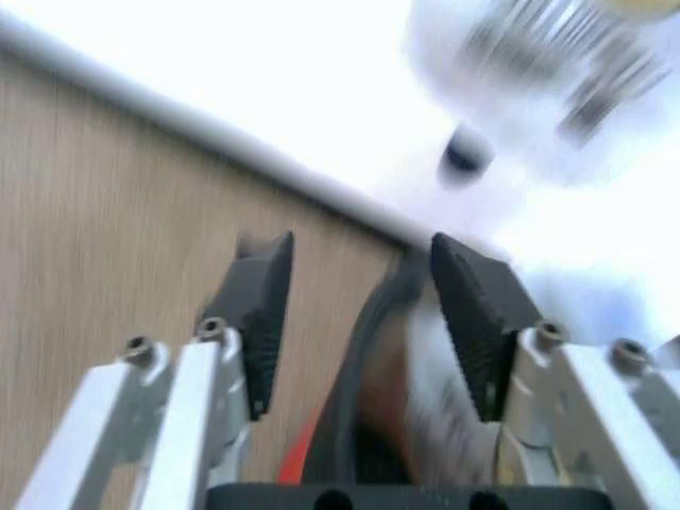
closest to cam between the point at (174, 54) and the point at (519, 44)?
the point at (519, 44)

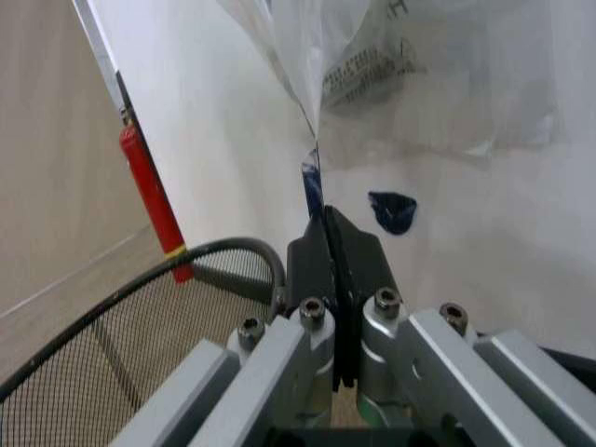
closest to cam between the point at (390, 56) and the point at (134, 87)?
the point at (390, 56)

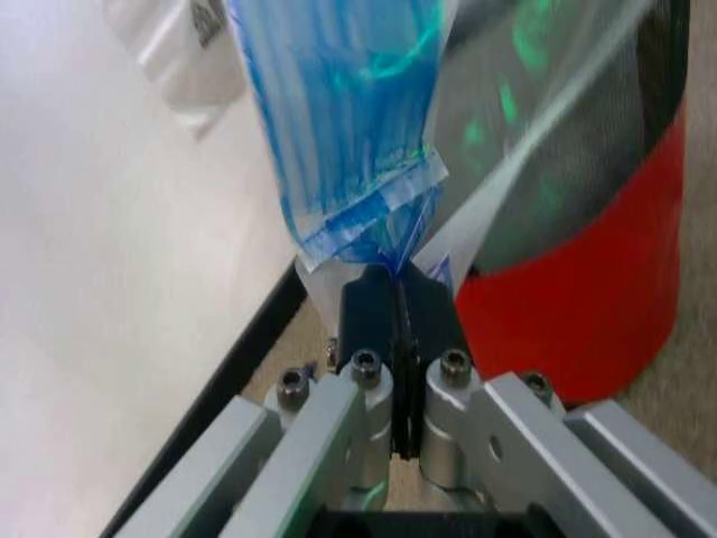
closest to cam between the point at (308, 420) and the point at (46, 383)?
the point at (308, 420)

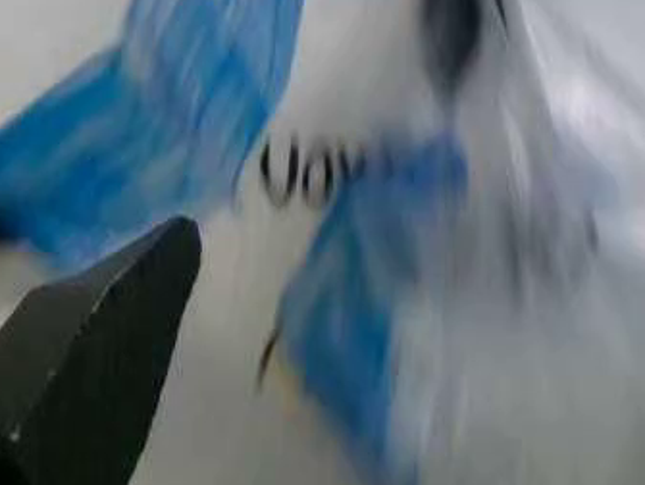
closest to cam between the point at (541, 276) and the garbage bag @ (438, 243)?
the point at (541, 276)

